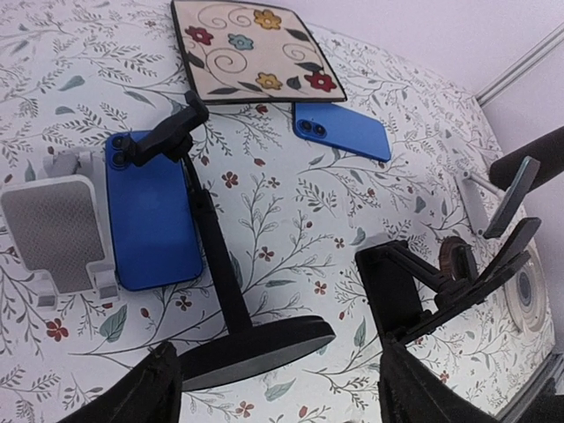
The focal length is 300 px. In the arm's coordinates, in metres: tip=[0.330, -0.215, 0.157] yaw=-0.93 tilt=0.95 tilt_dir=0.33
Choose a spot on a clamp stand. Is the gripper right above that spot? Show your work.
Clamp stand: pixel (253, 350)
Spot straight below the gripper: (242, 353)
Gap right in the picture ≈ 0.005 m
Gap up in the picture ≈ 0.002 m
Picture right, in the arm's axes = (cos(yaw), sin(yaw)) = (cos(-0.93), sin(-0.93)) = (0.598, -0.802)
Picture up, in the arm's axes = (-sin(yaw), cos(yaw)) = (0.802, 0.598)
Move = gap right * picture right + gap up * picture up = 0.005 * (0.598, -0.802) + 0.002 * (0.802, 0.598) = (0.005, -0.003) m
Target = tip + move = (0.330, -0.215) + (0.005, -0.003) = (0.335, -0.218) m
Length of the move = sqrt(0.005^2 + (-0.003)^2) = 0.006 m
Lined up (within 0.02 m)? 0.006 < 0.02, so yes
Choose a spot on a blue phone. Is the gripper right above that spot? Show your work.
Blue phone: pixel (328, 123)
Spot straight below the gripper: (242, 353)
Gap right in the picture ≈ 0.124 m
Gap up in the picture ≈ 0.257 m
Picture right, in the arm's axes = (cos(yaw), sin(yaw)) = (cos(-0.93), sin(-0.93)) = (0.598, -0.802)
Picture up, in the arm's axes = (-sin(yaw), cos(yaw)) = (0.802, 0.598)
Move = gap right * picture right + gap up * picture up = 0.124 * (0.598, -0.802) + 0.257 * (0.802, 0.598) = (0.280, 0.054) m
Target = tip + move = (0.330, -0.215) + (0.280, 0.054) = (0.610, -0.161) m
Length of the move = sqrt(0.280^2 + 0.054^2) = 0.285 m
Lined up (within 0.02 m)? 0.285 >= 0.02, so no
